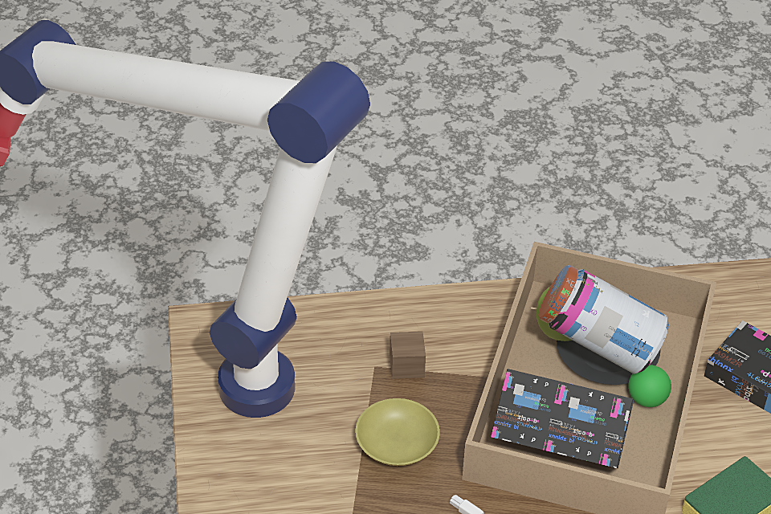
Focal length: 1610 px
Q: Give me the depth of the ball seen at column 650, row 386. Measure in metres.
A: 2.13 m
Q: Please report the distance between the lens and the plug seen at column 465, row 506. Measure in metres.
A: 2.04 m
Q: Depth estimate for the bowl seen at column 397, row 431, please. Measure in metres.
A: 2.13 m
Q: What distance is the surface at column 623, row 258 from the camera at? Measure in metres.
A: 3.62 m
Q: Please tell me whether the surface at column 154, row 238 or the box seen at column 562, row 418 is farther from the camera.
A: the surface at column 154, row 238
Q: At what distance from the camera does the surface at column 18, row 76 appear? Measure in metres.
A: 2.08 m
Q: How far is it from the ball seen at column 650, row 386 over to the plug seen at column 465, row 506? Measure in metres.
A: 0.30 m
